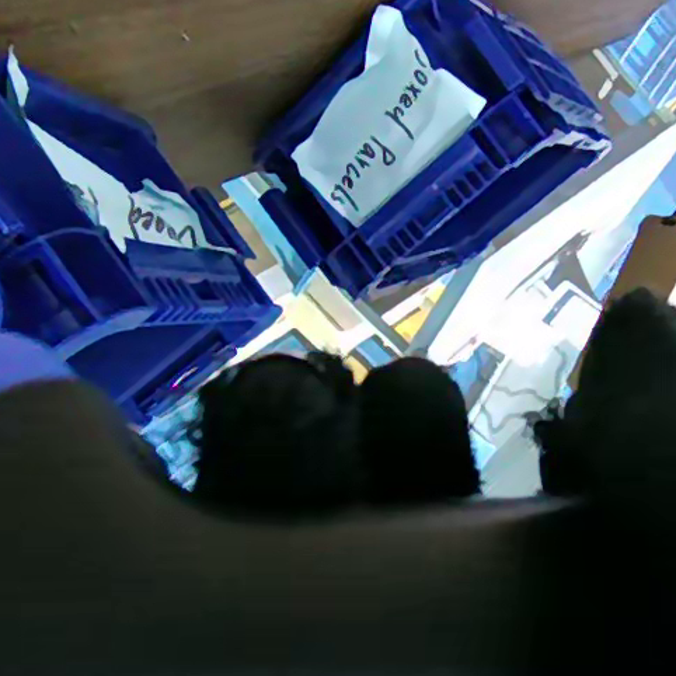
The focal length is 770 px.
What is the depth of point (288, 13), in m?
0.459
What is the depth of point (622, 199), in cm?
99.5
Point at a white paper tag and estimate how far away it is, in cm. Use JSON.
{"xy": [401, 110], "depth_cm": 53.3}
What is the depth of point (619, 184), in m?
1.000
